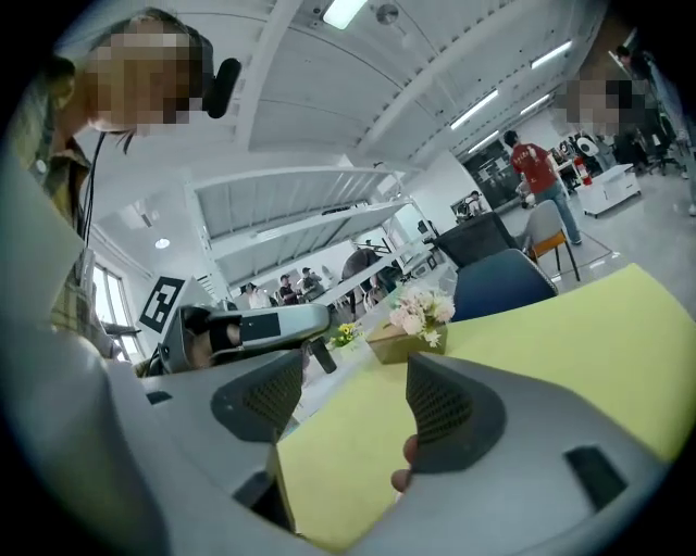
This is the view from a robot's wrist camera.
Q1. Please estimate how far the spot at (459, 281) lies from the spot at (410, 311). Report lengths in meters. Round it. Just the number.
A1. 0.5

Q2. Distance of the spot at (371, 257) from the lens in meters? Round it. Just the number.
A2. 2.3

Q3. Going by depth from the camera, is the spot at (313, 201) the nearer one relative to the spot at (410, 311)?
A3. No.

